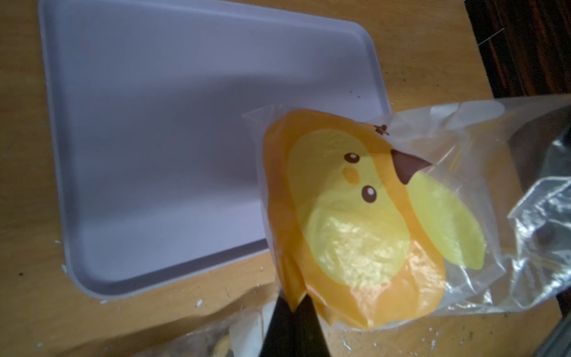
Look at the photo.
Tell me the distance between the camera and the point at column 136, row 157. [cm]
20.1
How much farther off is the point at column 75, row 15 than the point at column 283, row 320? [cm]
12.6
So how far away from us is the lavender tray at column 159, row 116 in this picture? [cm]
21.3
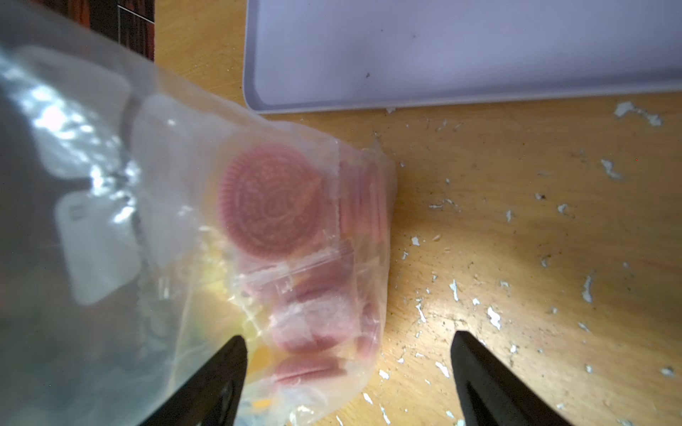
Tell me the distance between the camera and the bare pale lilac tray at column 442, row 98. [cm]
15.0
How much farther off is the point at column 417, row 216 than the point at column 236, row 329? [cm]
6.4
So how far away from us is the wooden table at column 535, row 222 in this picture? [cm]
12.6
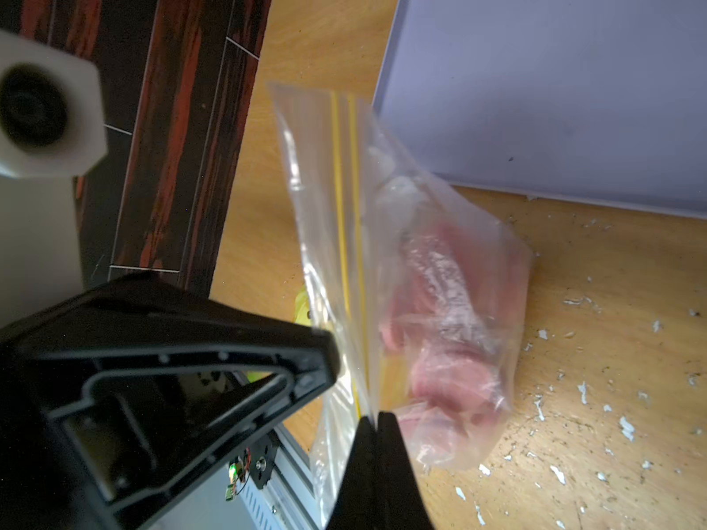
Tell me the distance between the camera and the lavender tray at column 583, row 91. [cm]
18.9
How much farther off is the point at column 659, row 132 than the point at column 276, row 395? [cm]
6.0
So how far away from us is the point at column 218, row 107 in this picture? [cm]
63.0
